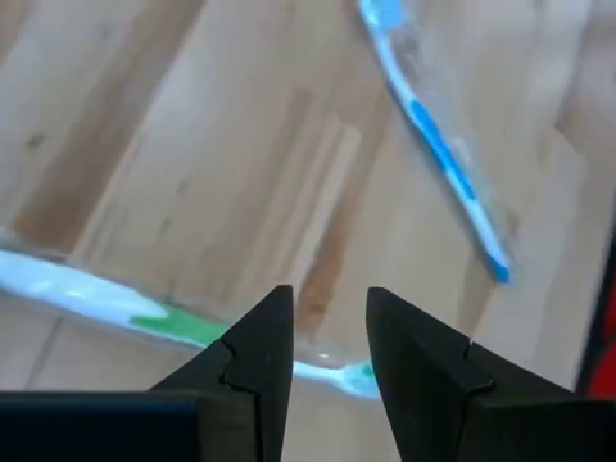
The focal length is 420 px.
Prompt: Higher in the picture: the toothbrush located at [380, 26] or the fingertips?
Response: The toothbrush located at [380, 26]

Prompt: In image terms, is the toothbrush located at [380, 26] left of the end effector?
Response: No

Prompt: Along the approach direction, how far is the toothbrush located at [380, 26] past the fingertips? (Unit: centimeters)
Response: 12.7

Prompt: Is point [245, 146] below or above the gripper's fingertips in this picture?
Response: Above

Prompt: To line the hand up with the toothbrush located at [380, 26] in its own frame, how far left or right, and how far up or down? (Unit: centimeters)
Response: 3.3 to the right, 8.2 up

